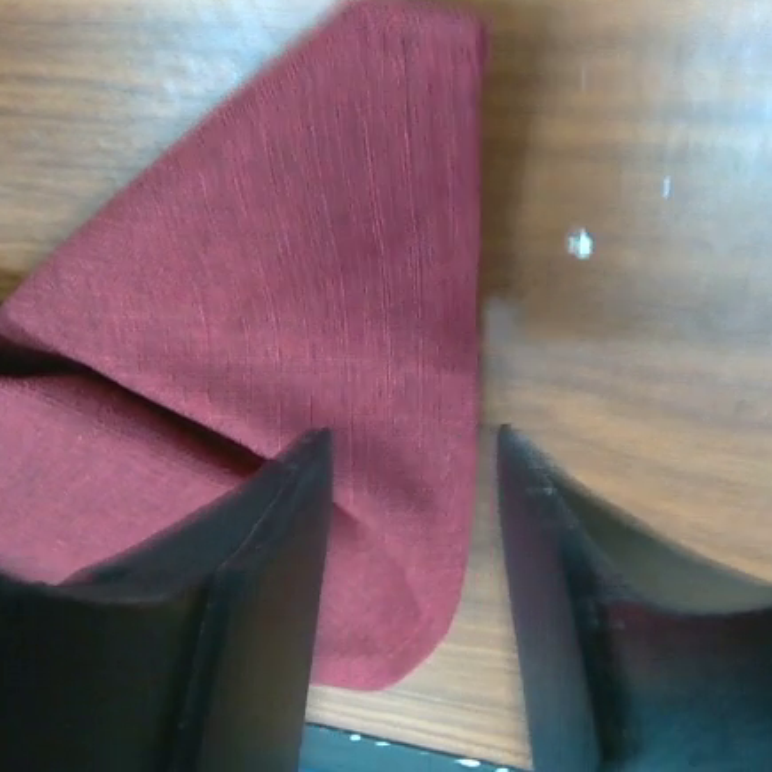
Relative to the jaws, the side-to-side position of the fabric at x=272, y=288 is 3.2 centimeters left.
